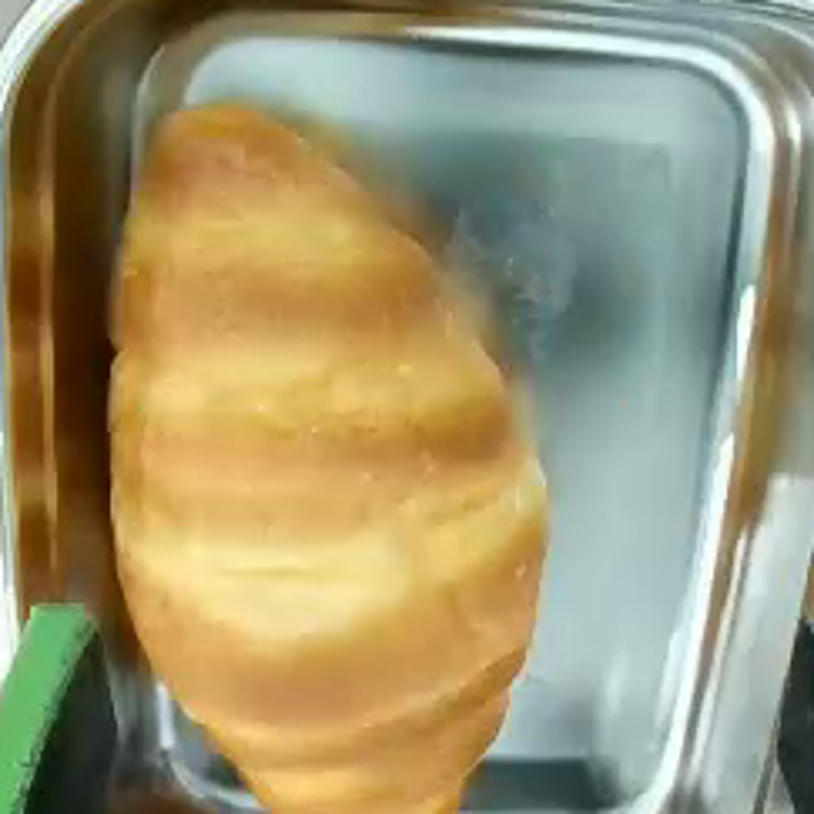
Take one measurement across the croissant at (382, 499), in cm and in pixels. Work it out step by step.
Real size ≈ 6.7 cm
Endpoints: (112, 499), (547, 499)
Size in the image = 547 - 112 = 435 px
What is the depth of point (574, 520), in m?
0.22
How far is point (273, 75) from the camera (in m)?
0.19
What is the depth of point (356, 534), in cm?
16.9
